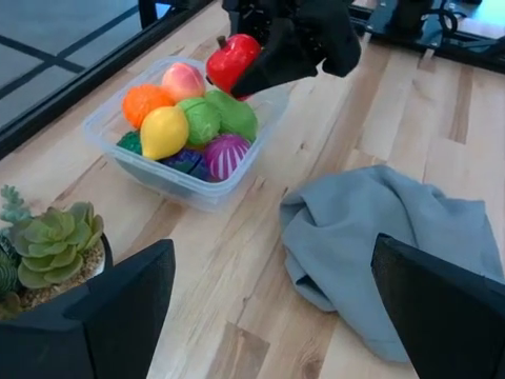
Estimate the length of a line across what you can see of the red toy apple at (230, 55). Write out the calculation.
True size ≈ 5.3 cm
Opposite edges: (211, 81), (246, 35)
Size in pixels = √((246 − 211)² + (81 − 35)²) = 58 px
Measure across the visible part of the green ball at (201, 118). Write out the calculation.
True size ≈ 4.7 cm
Opposite edges: (195, 97), (208, 141)
Size in pixels = √((208 − 195)² + (141 − 97)²) = 46 px
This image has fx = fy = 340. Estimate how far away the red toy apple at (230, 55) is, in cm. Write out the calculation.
Depth = focal length × true size / size in pixels = 340 × 5.3 / 58 = 31.1 cm
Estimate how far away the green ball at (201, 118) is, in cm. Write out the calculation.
Depth = focal length × true size / size in pixels = 340 × 4.7 / 46 = 34.7 cm
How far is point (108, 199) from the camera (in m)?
0.363
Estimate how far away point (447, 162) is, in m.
0.420
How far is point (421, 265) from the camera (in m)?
0.082
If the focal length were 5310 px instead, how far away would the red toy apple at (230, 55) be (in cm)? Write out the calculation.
Depth = focal length × true size / size in pixels = 5310 × 5.3 / 58 = 485.2 cm
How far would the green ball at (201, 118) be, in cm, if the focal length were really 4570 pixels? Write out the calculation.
Depth = focal length × true size / size in pixels = 4570 × 4.7 / 46 = 466.9 cm
